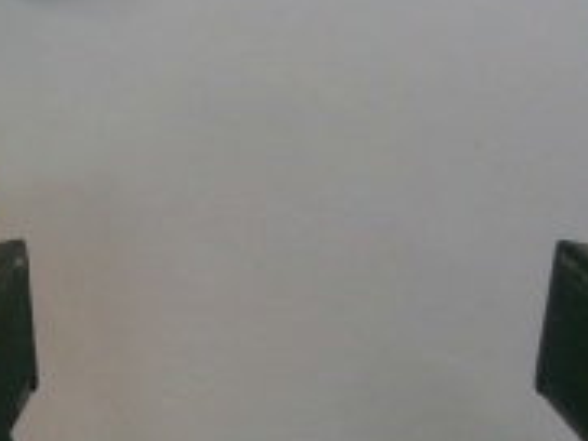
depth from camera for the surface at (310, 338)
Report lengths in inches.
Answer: 8.1
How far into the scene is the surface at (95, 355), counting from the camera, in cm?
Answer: 19.7
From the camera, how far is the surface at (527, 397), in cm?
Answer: 20.0
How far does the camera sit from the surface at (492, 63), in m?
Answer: 0.269
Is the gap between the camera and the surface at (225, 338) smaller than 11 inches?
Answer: yes
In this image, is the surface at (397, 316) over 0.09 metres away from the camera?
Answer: yes
